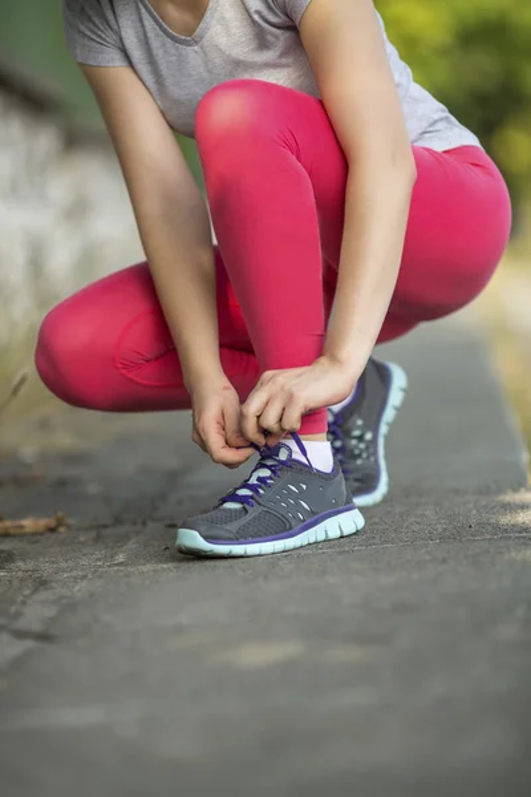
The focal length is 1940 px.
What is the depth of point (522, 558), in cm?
220.1
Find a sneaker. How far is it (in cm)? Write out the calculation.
Location: (274, 510)
Edge pixels: (177, 539), (345, 488)
Size in the image = sqrt((345 - 177)^2 + (539 - 488)^2) = 176 px
Real size ≈ 22.1 cm
Distance = focal length * real size / size in the image = 1940 * 22.1 / 176 = 243.6 cm
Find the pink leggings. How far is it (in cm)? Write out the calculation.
Location: (275, 255)
Edge pixels: (40, 363), (490, 160)
Size in the image = sqrt((490 - 40)^2 + (363 - 160)^2) = 494 px
Real size ≈ 67.9 cm
Distance = focal length * real size / size in the image = 1940 * 67.9 / 494 = 266.7 cm
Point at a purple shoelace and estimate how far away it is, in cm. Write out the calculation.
Location: (264, 478)
Edge pixels: (219, 505), (300, 440)
Size in the image = sqrt((300 - 219)^2 + (505 - 440)^2) = 104 px
Real size ≈ 13.2 cm
Distance = focal length * real size / size in the image = 1940 * 13.2 / 104 = 246.2 cm
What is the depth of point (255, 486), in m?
2.453
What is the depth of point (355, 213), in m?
2.497
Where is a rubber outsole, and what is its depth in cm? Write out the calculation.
Location: (271, 546)
Edge pixels: (178, 550), (364, 525)
Size in the image = sqrt((364 - 178)^2 + (550 - 525)^2) = 188 px
Real size ≈ 23.4 cm
Distance = focal length * real size / size in the image = 1940 * 23.4 / 188 = 241.5 cm
